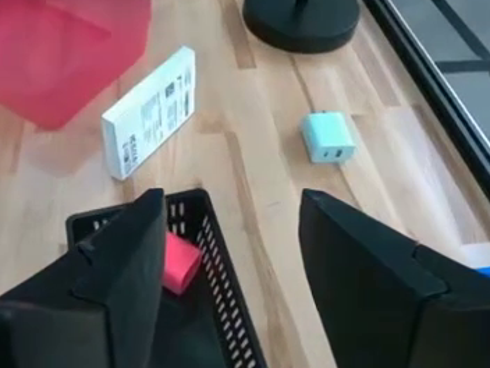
If this photo were printed on thin paper and held up to a light, would the pink plug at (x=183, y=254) look to the left or right of the mint-green cube at (x=329, y=140) when seen from the back?
Right.
Seen from the camera, is the motion right or left when the hand shifts sideways from where the mint-green cube at (x=329, y=140) is to where the pink plug is?
Left.
Going from the top of the image toward the bottom, which do you get to later: the pink plug or the mint-green cube at (x=329, y=140)?
The pink plug.
